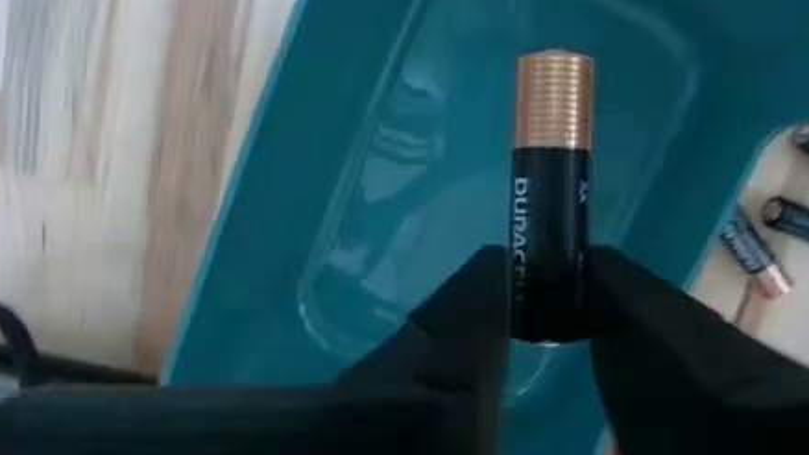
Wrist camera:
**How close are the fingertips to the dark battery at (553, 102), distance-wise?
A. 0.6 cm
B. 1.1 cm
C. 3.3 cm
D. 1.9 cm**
C

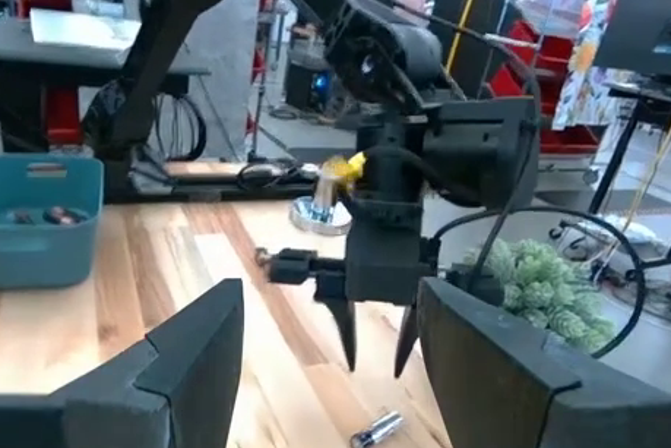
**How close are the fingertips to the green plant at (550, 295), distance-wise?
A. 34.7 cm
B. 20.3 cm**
A

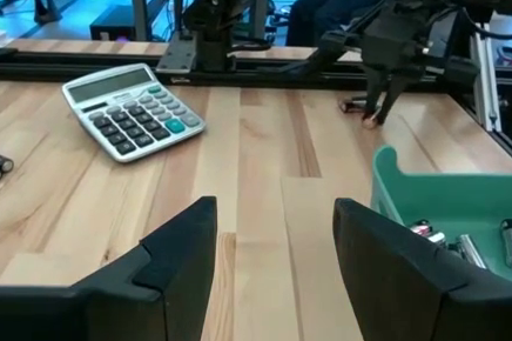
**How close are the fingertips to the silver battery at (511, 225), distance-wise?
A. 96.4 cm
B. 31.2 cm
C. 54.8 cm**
B

